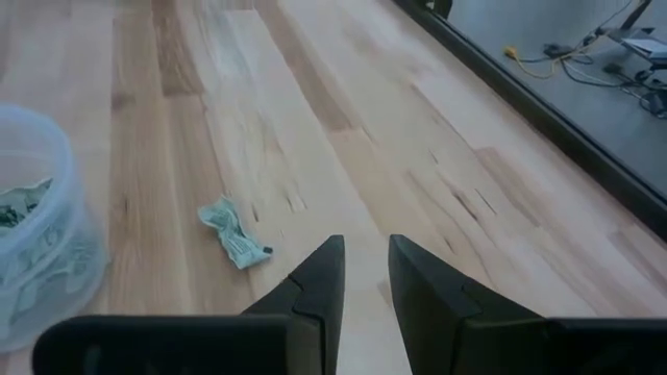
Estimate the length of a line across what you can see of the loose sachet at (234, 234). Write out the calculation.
Real size ~ 5.3 cm
Endpoints: (209, 205), (259, 263)
Size in the image = sqrt((259 - 209)**2 + (263 - 205)**2) = 77 px
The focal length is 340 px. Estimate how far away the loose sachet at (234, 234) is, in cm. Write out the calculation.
Depth = focal length * real size / size in the image = 340 * 5.3 / 77 = 23.4 cm
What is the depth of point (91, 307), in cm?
18.9
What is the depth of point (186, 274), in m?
0.210
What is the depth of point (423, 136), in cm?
32.8
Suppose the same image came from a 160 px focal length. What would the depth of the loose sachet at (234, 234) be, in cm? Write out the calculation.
Depth = focal length * real size / size in the image = 160 * 5.3 / 77 = 11.0 cm
